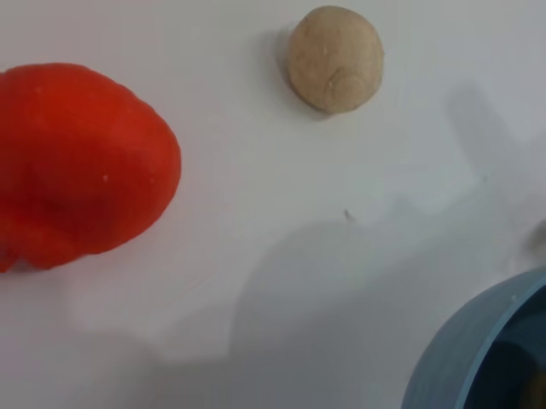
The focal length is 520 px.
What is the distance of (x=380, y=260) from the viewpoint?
304 mm

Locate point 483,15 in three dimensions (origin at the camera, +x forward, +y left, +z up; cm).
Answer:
(43.4, -17.9, 15.8)

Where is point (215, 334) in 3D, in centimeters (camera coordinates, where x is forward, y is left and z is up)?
(24.8, 2.5, -6.1)

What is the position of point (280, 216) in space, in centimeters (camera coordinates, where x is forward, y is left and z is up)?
(28.6, -0.7, -0.5)

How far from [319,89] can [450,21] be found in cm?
17.6

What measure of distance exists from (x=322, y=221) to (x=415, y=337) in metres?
0.083

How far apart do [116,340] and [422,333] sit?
16.9cm

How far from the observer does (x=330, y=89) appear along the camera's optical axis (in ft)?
0.980

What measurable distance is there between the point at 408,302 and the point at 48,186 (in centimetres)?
20.4

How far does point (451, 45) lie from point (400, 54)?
0.183ft

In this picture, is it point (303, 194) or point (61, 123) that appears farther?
point (303, 194)

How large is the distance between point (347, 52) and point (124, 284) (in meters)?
0.172

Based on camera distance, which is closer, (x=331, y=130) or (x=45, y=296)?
(x=45, y=296)

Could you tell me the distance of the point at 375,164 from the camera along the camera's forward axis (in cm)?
32.8

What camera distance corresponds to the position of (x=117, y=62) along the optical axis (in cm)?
27.9

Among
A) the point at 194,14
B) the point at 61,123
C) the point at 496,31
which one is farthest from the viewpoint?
the point at 496,31

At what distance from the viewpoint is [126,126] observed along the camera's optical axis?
0.202 meters

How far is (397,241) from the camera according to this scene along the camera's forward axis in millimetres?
314

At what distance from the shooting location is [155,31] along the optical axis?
0.296m

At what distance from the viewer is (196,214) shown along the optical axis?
0.873ft

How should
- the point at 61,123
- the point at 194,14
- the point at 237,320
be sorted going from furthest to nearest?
the point at 194,14
the point at 237,320
the point at 61,123

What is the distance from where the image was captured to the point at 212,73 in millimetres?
301
